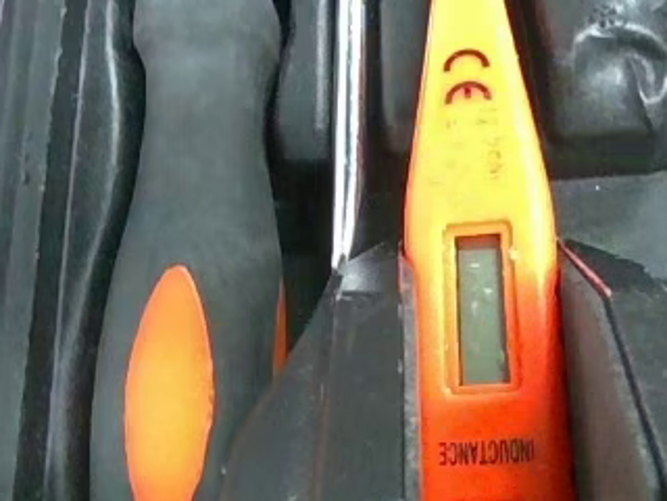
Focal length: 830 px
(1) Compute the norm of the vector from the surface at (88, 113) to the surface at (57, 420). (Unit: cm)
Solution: 4.3cm.
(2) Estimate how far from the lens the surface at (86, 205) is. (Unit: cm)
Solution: 11.8cm.
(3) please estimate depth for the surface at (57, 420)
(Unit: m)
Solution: 0.111m.
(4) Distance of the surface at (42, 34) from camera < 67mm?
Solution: No.
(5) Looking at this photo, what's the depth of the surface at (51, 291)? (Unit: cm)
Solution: 11.4cm.
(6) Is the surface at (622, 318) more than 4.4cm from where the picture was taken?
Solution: Yes.
